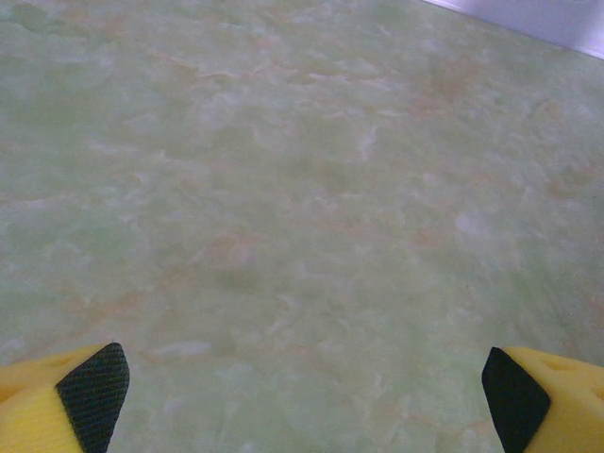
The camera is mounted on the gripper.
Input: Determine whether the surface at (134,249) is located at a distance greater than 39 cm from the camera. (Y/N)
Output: N
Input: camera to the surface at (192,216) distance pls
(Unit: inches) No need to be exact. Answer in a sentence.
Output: The depth of the surface at (192,216) is 9 in.
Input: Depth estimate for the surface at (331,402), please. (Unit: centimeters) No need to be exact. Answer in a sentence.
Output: The distance from the camera to the surface at (331,402) is 20 cm.
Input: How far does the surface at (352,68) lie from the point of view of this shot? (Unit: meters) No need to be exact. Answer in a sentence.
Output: Along the camera's viewing axis, the surface at (352,68) is 0.34 m out.
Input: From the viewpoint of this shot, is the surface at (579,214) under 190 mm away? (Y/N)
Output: N
